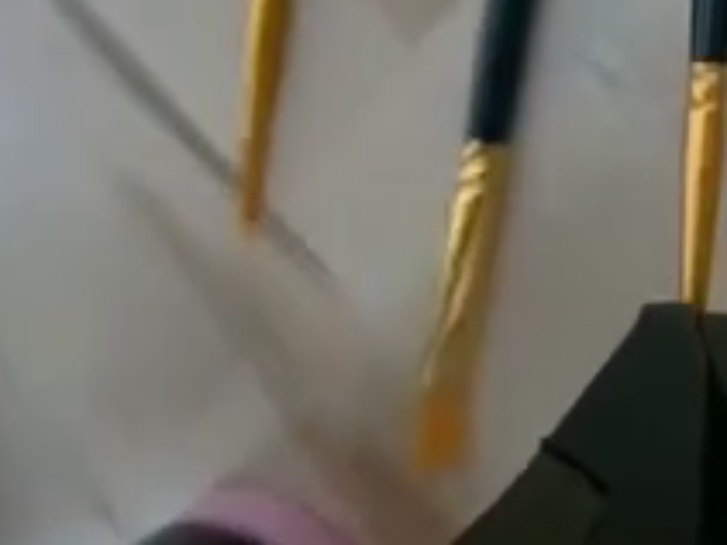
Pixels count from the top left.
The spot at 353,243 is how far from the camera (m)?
The depth is 0.164 meters.
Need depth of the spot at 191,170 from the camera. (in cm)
17.3 centimeters, roughly.
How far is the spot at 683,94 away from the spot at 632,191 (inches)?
roughly 0.6 inches
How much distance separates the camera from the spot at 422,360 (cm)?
About 16.2 centimeters from the camera.
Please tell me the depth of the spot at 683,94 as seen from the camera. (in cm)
Estimated at 14.0 centimeters.
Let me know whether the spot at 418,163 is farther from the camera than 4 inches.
Yes.
